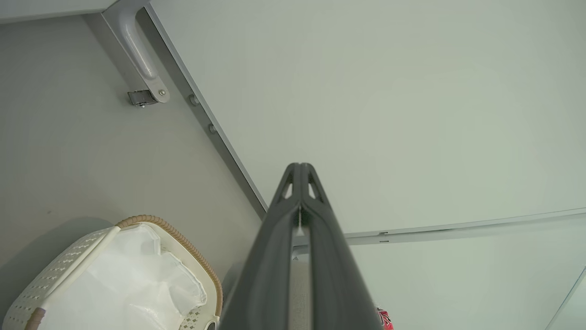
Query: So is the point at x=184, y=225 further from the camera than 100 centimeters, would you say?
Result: no
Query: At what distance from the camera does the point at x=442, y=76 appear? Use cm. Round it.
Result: 51 centimeters
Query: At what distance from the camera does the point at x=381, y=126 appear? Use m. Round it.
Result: 0.61 meters
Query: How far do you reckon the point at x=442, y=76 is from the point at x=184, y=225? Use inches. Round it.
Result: 29 inches
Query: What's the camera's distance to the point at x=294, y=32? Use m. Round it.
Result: 0.51 meters
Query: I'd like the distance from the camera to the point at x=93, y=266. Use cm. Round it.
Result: 34 centimeters
